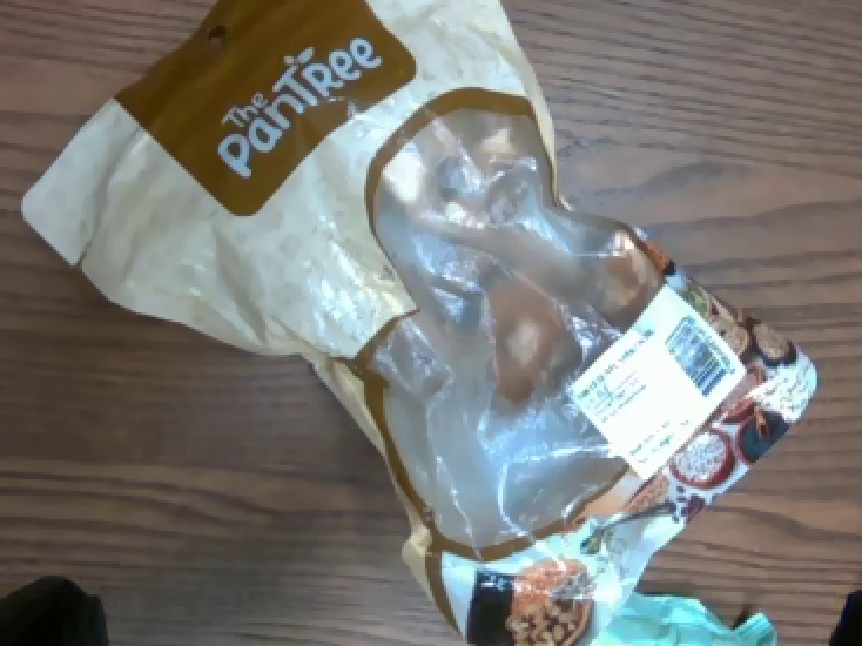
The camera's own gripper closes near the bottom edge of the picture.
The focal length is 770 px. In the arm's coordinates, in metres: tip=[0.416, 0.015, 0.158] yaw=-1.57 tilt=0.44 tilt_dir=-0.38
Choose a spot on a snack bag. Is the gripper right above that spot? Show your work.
Snack bag: at (299, 198)
Going straight down, the gripper lands at: (378, 447)
Offset right in the picture ≈ -0.023 m
Offset up in the picture ≈ 0.069 m
Picture right, in the arm's axes = (cos(yaw), sin(yaw)) = (cos(-1.57), sin(-1.57)) = (0.001, -1.000)
Picture up, in the arm's axes = (-sin(yaw), cos(yaw)) = (1.000, 0.001)
Move = offset right * picture right + offset up * picture up = -0.023 * (0.001, -1.000) + 0.069 * (1.000, 0.001) = (0.069, 0.023) m
Target = tip + move = (0.416, 0.015) + (0.069, 0.023) = (0.485, 0.038) m
Distance to move = sqrt(0.069^2 + 0.023^2) = 0.073 m
Lined up (within 0.02 m)? 0.073 >= 0.02, so no
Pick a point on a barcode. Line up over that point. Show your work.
Barcode: at (705, 362)
Going straight down, the gripper lands at: (378, 447)
Offset right in the picture ≈ 0.100 m
Offset up in the picture ≈ 0.026 m
Picture right, in the arm's axes = (cos(yaw), sin(yaw)) = (cos(-1.57), sin(-1.57)) = (0.001, -1.000)
Picture up, in the arm's axes = (-sin(yaw), cos(yaw)) = (1.000, 0.001)
Move = offset right * picture right + offset up * picture up = 0.100 * (0.001, -1.000) + 0.026 * (1.000, 0.001) = (0.026, -0.100) m
Target = tip + move = (0.416, 0.015) + (0.026, -0.100) = (0.442, -0.085) m
Distance to move = sqrt(0.026^2 + (-0.100)^2) = 0.103 m
Lined up already (within 0.02 m)? 0.103 >= 0.02, so no
